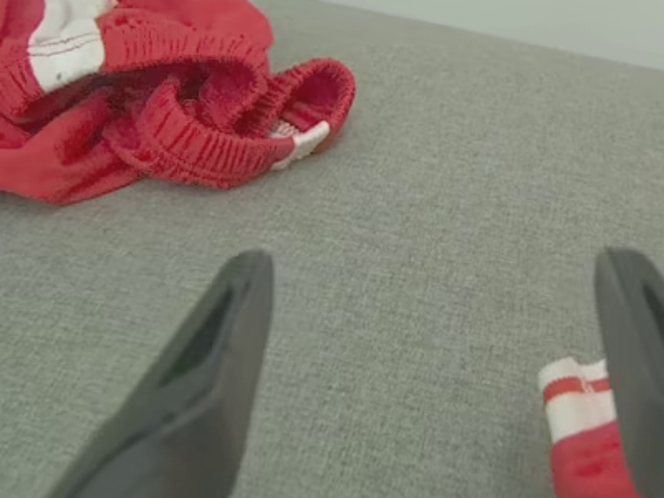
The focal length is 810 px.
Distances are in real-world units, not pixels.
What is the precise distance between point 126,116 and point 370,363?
13.9 cm

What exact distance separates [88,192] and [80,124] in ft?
0.081

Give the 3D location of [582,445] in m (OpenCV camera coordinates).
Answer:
(0.055, 0.044, 0.172)

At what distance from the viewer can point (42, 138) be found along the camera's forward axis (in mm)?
292

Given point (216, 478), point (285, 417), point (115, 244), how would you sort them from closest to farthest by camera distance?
point (216, 478) → point (285, 417) → point (115, 244)

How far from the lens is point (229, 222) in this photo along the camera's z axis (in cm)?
29.0

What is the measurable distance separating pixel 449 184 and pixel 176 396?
0.237 m

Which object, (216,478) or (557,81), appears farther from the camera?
(557,81)

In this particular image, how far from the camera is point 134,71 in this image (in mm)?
302

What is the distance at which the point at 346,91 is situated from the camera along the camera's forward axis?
12.79 inches

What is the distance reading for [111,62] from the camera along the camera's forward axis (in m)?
0.293

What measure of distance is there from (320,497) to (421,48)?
0.944 feet

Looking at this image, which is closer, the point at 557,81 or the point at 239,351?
the point at 239,351

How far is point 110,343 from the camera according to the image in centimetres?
24.7

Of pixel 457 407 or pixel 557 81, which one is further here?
pixel 557 81

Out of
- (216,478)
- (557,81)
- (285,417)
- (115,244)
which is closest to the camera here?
(216,478)

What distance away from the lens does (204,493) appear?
0.298 ft

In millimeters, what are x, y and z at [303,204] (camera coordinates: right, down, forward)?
(-10, -17, 300)

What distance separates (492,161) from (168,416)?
0.865 ft

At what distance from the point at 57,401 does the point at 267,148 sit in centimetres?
11.7

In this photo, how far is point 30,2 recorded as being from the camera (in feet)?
1.071

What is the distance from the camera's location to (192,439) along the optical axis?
0.086 meters

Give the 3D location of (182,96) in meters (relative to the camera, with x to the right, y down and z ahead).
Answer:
(-0.055, -0.058, 0.310)
